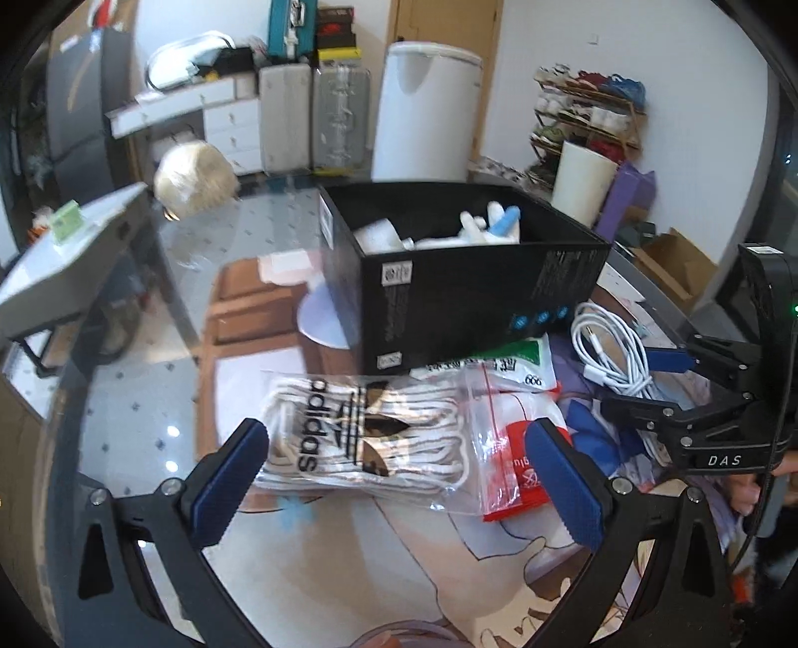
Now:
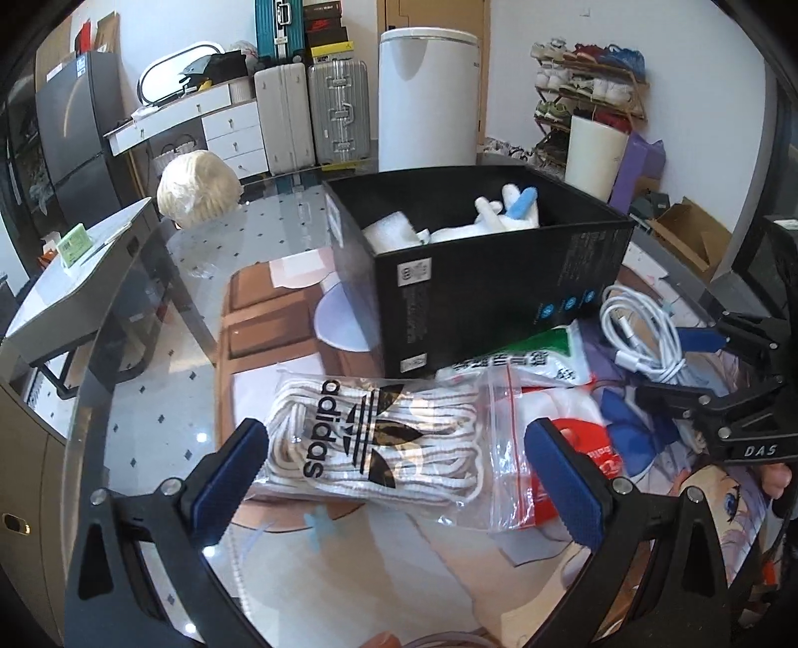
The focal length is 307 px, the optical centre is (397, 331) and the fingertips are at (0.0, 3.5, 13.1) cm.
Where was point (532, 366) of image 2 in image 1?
[502, 371]
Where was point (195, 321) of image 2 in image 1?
[178, 311]
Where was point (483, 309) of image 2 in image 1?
[458, 315]
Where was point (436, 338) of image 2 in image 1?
[412, 339]
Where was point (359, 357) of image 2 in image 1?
[339, 353]
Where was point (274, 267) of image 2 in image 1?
[262, 263]
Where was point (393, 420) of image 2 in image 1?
[380, 414]
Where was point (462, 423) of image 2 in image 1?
[445, 414]
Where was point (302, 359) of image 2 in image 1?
[284, 351]
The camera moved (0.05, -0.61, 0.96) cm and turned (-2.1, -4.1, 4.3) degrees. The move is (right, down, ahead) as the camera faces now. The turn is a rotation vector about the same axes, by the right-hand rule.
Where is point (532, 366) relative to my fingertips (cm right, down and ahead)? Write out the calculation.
Match in image 1: (502, 371)
Lens distortion: too large to triangulate
Estimated depth ≈ 14.0 cm
Right of the camera ≈ 6.7 cm
Down from the camera ≈ 1.7 cm
From the fingertips = (right, down, depth) − fingertips = (6.7, 1.7, 14.0) − (0.0, 3.5, 13.1) = (6.7, -1.8, 0.9) cm
If I closed now, would that point be between the fingertips? no
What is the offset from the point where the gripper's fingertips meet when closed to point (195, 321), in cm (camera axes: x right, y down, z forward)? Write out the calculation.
Match in image 1: (178, 311)
Lens distortion: too large to triangulate
Estimated depth ≈ 20.3 cm
Right of the camera ≈ -15.9 cm
Down from the camera ≈ -0.8 cm
From the fingertips = (right, down, depth) − fingertips = (-15.9, -0.8, 20.3) − (0.0, 3.5, 13.1) = (-15.9, -4.3, 7.2) cm
If I closed now, would that point be between the fingertips? no
